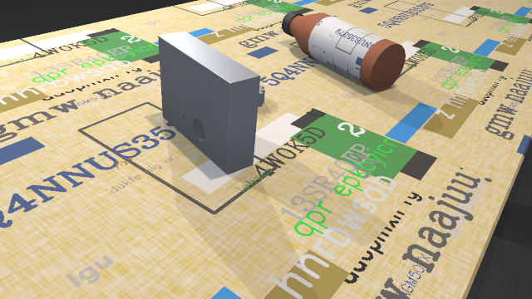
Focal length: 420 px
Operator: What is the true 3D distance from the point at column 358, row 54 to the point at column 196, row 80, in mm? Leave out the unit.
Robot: 204
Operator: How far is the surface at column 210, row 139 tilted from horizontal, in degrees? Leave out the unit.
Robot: 90
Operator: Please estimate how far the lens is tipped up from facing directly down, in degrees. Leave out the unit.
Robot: 57
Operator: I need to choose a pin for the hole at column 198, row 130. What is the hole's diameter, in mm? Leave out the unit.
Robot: 18
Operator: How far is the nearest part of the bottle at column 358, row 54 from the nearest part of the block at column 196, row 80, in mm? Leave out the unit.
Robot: 175
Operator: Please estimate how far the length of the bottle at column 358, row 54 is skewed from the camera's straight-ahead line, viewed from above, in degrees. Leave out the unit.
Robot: 39
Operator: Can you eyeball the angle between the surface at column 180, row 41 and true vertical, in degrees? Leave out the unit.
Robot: 90
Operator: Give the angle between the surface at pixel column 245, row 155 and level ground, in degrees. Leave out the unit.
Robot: 90
